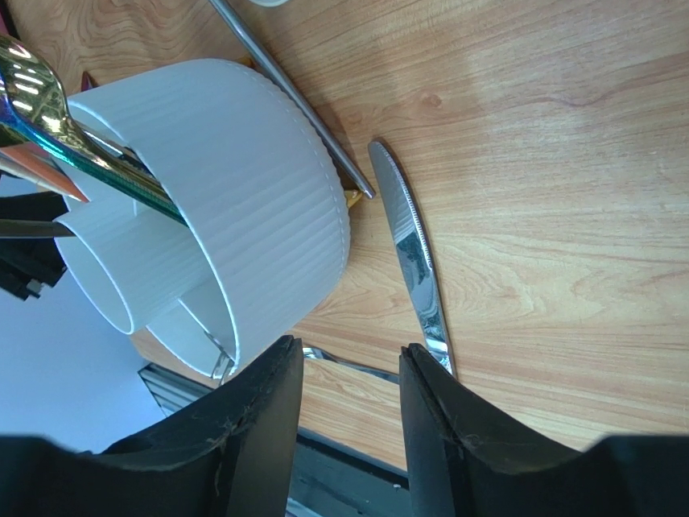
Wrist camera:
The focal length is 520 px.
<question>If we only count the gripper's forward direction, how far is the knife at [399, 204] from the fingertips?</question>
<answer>approximately 10.4 centimetres</answer>
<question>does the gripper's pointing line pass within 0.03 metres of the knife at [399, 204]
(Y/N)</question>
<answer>N</answer>
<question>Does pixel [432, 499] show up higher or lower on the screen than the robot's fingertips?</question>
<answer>lower</answer>
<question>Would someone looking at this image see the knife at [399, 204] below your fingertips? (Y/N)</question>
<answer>N</answer>
